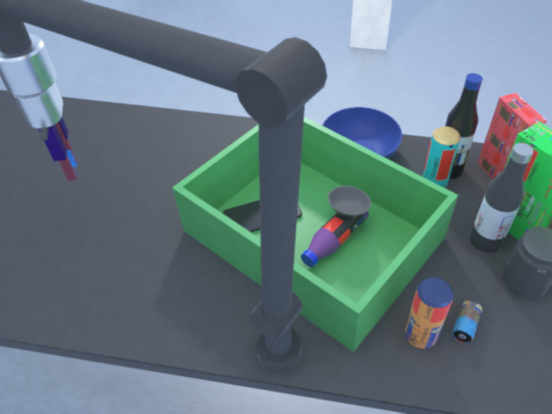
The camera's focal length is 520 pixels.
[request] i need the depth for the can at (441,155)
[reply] roughly 98.0 cm
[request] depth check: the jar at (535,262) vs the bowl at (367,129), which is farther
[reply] the bowl
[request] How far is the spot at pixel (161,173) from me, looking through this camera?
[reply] roughly 112.5 cm
